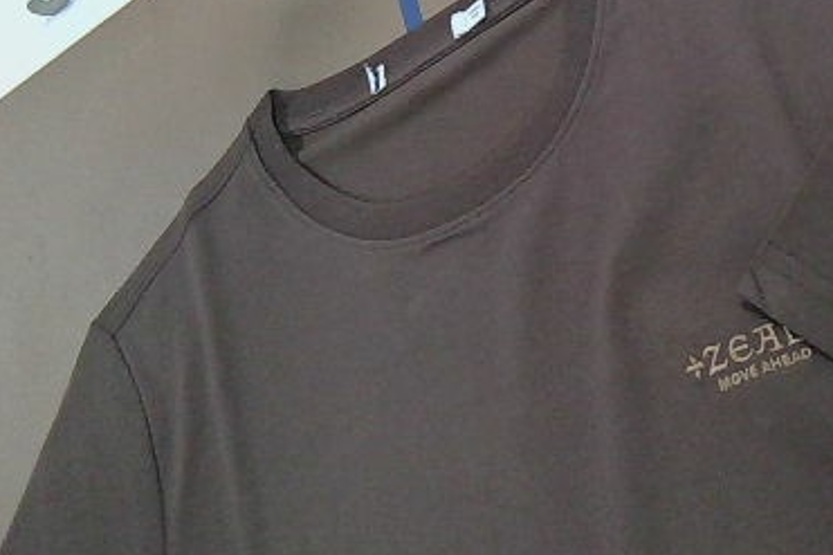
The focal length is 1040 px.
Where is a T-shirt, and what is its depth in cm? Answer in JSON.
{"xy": [717, 299], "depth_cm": 37.9}
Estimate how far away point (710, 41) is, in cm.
41.1
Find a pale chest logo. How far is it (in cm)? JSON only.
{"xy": [757, 353], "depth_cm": 36.6}
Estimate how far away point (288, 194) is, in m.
0.50
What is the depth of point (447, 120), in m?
0.47
